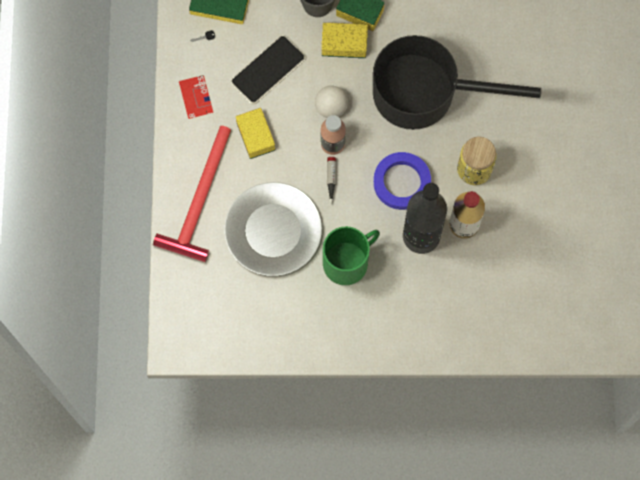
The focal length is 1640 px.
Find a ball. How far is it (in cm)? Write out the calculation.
Position in the image: (331, 101)
Endpoints: (315, 101), (347, 101)
Span in pixels = 347 - 315 = 32 px
True span ≈ 6.4 cm
Depth = focal length × true span / span in pixels = 1640 × 6.4 / 32 = 328.0 cm
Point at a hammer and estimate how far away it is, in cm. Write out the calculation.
Position in the image: (196, 205)
Endpoints: (179, 253), (221, 125)
Span in pixels = √((221 - 179)² + (253 - 125)²) = 135 px
True span ≈ 27.7 cm
Depth = focal length × true span / span in pixels = 1640 × 27.7 / 135 = 336.5 cm
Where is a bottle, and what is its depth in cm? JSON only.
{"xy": [333, 135], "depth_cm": 322.2}
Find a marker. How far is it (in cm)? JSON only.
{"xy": [331, 176], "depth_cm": 328.5}
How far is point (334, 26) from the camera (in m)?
3.349
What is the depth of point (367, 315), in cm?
322.6
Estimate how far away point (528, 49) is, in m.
3.378
